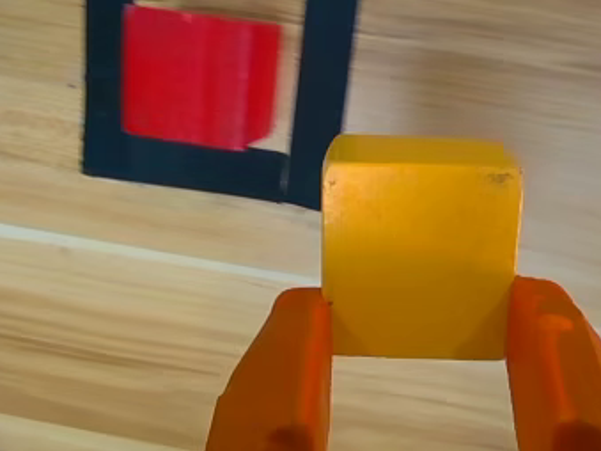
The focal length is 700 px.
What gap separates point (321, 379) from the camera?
12.0cm

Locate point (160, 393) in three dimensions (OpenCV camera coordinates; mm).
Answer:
(-61, 73, 310)

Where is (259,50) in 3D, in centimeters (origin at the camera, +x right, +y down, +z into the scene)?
(-1.3, -5.9, 24.4)

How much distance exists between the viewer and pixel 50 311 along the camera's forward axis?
31.0 cm

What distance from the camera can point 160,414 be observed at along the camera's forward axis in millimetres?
313

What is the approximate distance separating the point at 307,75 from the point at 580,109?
9.9 centimetres

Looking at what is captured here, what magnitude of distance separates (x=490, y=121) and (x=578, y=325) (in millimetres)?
142

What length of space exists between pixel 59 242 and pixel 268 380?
0.684ft

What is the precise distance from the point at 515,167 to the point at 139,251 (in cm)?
19.2

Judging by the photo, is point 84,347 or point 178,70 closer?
point 178,70

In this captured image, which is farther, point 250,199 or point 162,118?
point 250,199

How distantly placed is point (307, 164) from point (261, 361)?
0.508 feet

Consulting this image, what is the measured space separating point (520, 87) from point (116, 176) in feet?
0.522

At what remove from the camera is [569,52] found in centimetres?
23.6

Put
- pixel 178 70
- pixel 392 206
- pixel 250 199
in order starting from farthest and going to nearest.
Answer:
pixel 250 199 → pixel 178 70 → pixel 392 206

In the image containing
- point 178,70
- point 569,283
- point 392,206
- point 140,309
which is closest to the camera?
point 392,206

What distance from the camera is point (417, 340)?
5.78 inches

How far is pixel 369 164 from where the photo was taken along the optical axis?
5.44 inches

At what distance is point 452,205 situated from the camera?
138mm

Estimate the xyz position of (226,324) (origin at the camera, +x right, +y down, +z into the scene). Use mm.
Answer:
(-30, 41, 294)

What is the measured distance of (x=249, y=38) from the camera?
23.6 centimetres

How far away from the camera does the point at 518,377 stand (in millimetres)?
129

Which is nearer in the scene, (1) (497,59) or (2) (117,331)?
(1) (497,59)
